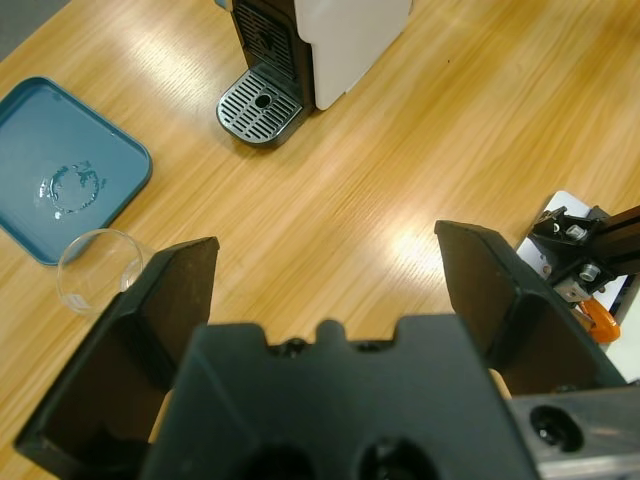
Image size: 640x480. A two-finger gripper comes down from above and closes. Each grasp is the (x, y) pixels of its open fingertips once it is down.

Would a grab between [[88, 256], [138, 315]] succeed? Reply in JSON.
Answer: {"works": false, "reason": "misses"}

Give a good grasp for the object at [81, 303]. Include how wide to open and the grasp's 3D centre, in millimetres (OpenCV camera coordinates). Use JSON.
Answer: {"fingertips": [[77, 314], [104, 292]], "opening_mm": 29, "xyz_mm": [-209, 39, 262]}

